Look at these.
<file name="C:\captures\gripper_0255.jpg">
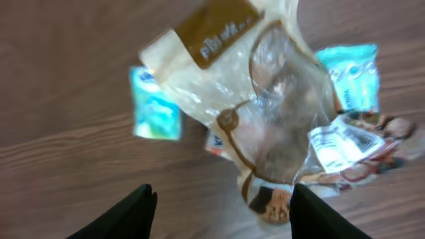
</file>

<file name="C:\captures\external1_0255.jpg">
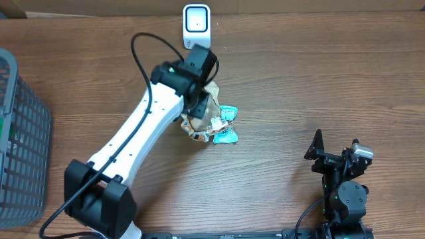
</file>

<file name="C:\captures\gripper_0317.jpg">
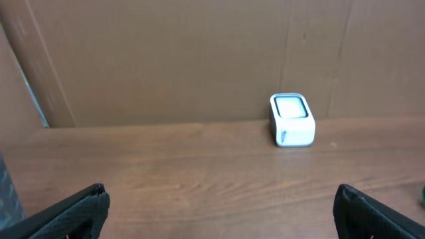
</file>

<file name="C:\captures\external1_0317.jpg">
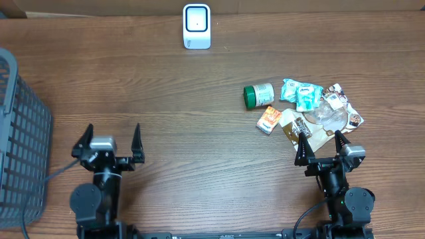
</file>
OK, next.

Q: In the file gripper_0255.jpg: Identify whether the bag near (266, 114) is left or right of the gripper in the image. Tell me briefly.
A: Right, judging by the image.
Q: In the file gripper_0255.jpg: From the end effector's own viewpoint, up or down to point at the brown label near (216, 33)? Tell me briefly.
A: Up in the wrist-cam view.
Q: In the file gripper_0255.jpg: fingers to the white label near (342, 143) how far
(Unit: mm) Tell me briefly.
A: 125 mm.
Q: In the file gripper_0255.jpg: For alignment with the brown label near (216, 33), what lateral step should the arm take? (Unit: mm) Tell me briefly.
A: Something like 3 mm to the right.
